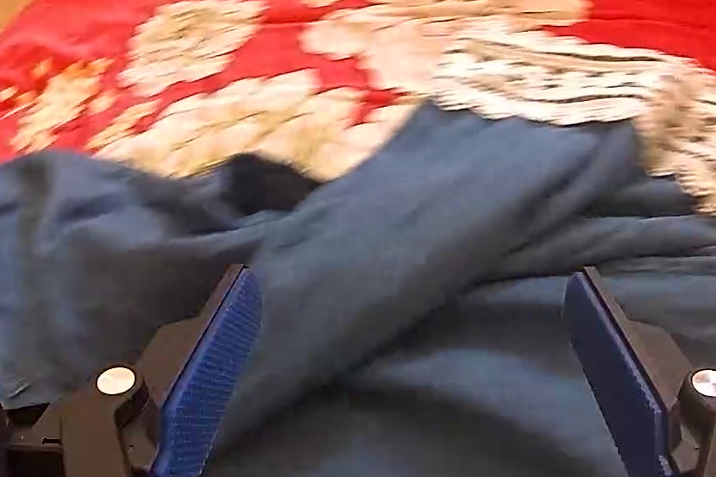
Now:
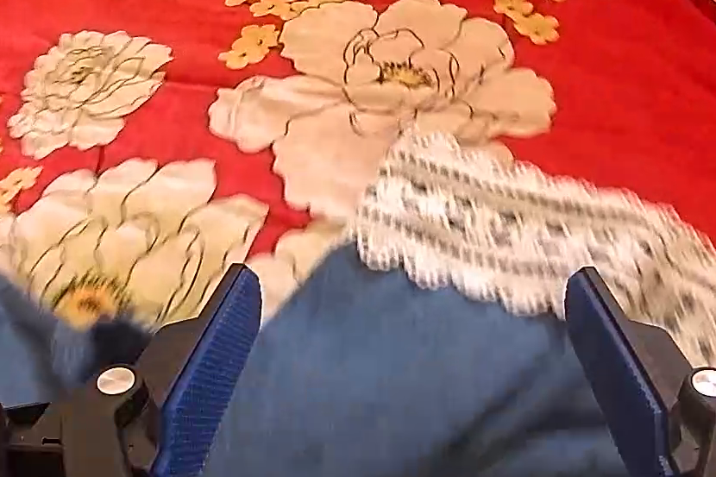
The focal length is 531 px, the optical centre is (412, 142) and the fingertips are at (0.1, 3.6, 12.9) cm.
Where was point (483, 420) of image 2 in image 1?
[547, 195]
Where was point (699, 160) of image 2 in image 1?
[715, 34]
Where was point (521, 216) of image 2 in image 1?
[566, 68]
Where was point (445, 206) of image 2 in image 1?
[503, 69]
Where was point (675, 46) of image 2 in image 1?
out of view
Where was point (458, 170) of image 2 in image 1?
[511, 43]
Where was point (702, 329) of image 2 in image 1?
out of view
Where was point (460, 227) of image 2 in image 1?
[517, 79]
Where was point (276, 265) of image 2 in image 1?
[370, 128]
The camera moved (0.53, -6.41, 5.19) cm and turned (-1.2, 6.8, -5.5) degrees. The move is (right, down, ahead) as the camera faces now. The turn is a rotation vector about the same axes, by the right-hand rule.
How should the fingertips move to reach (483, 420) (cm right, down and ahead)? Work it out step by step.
In image 1: (547, 195)
Lens distortion: too large to triangulate
Depth ≈ 14.4 cm
Right of the camera ≈ 2.1 cm
Down from the camera ≈ 8.4 cm
From the fingertips = (right, down, depth) - fingertips = (2.1, 8.4, 14.4) - (0.1, 3.6, 12.9) = (2.0, 4.8, 1.5) cm
Is that point where the fingertips would close? no
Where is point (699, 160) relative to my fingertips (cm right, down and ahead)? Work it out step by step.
In image 1: (715, 34)
Lens distortion: too large to triangulate
Depth ≈ 24.0 cm
Right of the camera ≈ 14.5 cm
Down from the camera ≈ 0.9 cm
From the fingertips = (right, down, depth) - fingertips = (14.5, 0.9, 24.0) - (0.1, 3.6, 12.9) = (14.4, -2.7, 11.1) cm
Is that point where the fingertips would close? no
